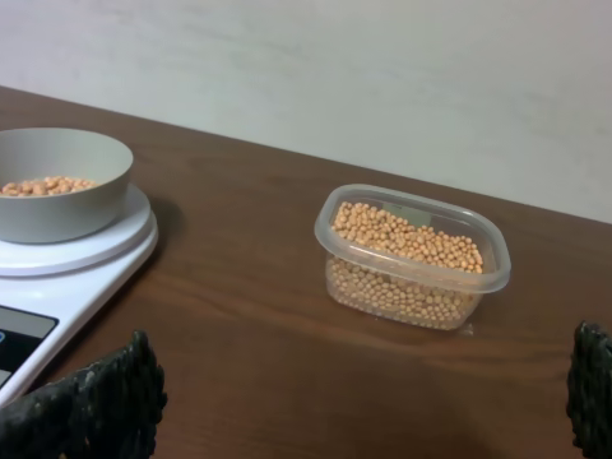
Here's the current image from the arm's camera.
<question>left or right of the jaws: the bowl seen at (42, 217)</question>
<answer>left</answer>
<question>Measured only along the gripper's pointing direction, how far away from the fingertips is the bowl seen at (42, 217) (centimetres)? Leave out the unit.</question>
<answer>17.8</answer>
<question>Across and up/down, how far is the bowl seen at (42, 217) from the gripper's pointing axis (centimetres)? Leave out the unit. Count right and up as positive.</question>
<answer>-21.1, -3.6</answer>
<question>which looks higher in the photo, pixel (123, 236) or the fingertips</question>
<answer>pixel (123, 236)</answer>
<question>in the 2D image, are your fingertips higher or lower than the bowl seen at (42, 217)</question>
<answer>lower</answer>
